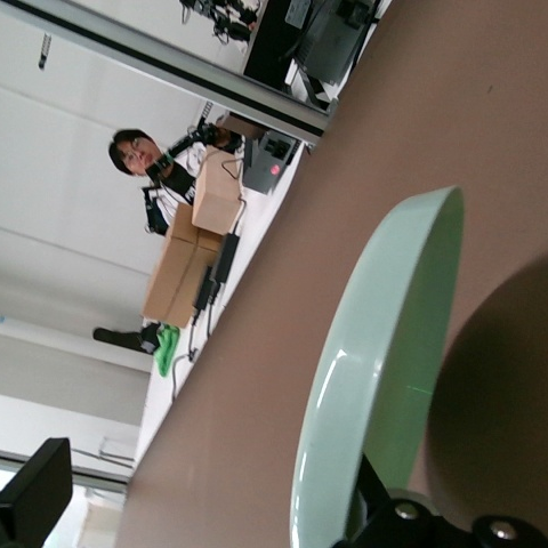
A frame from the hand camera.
[request] How much should the hand move in the plane at right angles to the fingers to point right at the green plate at (375, 377)?
[reply] To face the green plate at (375, 377) head-on, the hand should translate 0.056 m to the right and 0.033 m up.
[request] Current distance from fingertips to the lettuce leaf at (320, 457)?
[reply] I can't answer that: there isn't a lettuce leaf in the photo.
